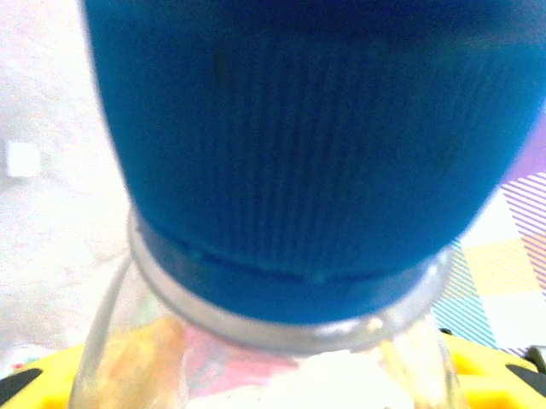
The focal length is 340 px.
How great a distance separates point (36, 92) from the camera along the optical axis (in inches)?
14.02

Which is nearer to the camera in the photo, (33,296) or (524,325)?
(33,296)

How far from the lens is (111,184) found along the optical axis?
1.246ft

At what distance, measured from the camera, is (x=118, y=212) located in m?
0.375

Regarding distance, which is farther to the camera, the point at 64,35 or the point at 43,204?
the point at 64,35

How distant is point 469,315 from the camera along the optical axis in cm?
58.7

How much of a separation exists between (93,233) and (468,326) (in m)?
0.620

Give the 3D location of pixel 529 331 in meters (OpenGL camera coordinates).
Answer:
(0.416, -0.200, -0.528)

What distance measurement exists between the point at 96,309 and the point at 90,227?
8.5 cm

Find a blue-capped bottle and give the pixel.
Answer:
(308, 128)

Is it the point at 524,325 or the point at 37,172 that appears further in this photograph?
the point at 524,325

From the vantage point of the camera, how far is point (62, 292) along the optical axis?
318 mm

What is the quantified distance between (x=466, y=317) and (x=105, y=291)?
0.588 metres

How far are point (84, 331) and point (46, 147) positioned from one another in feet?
0.629

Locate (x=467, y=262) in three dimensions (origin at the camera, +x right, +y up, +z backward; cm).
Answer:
(35.1, -10.1, -58.4)

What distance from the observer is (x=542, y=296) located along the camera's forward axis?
20.21 inches

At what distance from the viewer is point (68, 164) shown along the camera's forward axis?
14.01 inches

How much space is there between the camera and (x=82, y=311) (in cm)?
32.4
